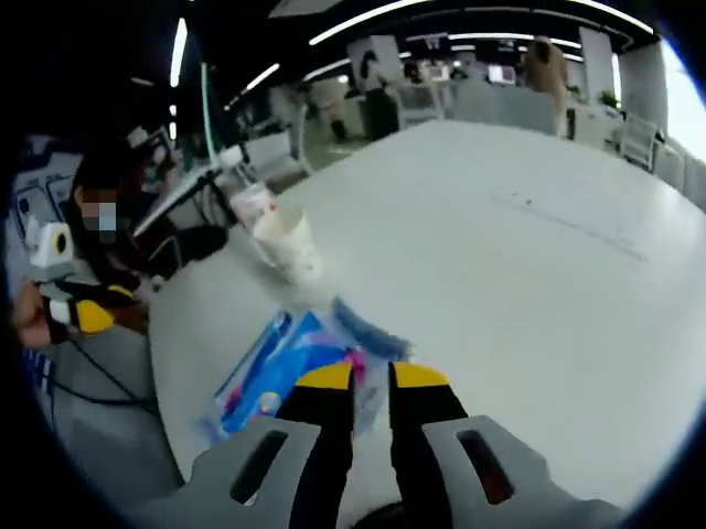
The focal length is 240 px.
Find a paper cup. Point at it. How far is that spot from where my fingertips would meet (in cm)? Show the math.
Where the fingertips would meet: at (381, 356), depth ≈ 12.8 cm
Paper cup: at (298, 247), depth ≈ 24.7 cm
Forward = object depth − fingertip depth = 24.7 − 12.8 = 11.9 cm
Right of the fingertips ≈ -7.9 cm
Down from the fingertips ≈ -6.9 cm
Straight-line distance = √(forward² + right² + down²) = √(11.9² + (-7.9)² + (-6.9)²) = 15.9 cm
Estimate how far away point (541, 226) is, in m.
0.255
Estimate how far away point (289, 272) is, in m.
0.267
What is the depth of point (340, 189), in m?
0.474
